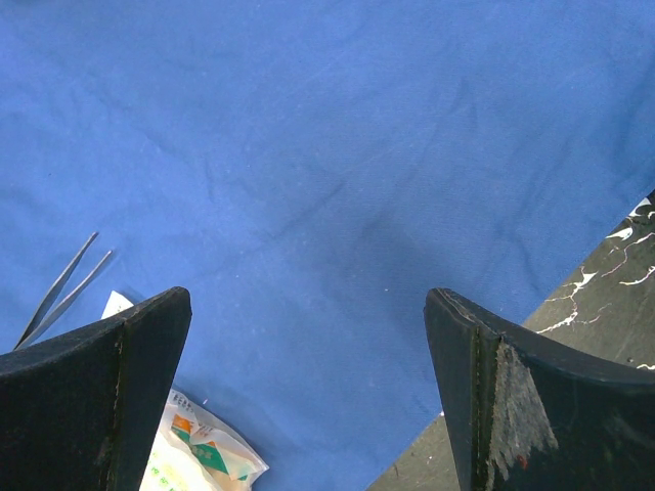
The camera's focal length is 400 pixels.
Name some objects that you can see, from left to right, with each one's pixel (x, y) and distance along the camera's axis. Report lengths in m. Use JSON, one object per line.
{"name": "metal tweezers", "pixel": [40, 322], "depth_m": 0.306}
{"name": "white plastic bag", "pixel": [192, 450], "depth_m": 0.246}
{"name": "blue cloth", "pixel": [307, 171], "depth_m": 0.269}

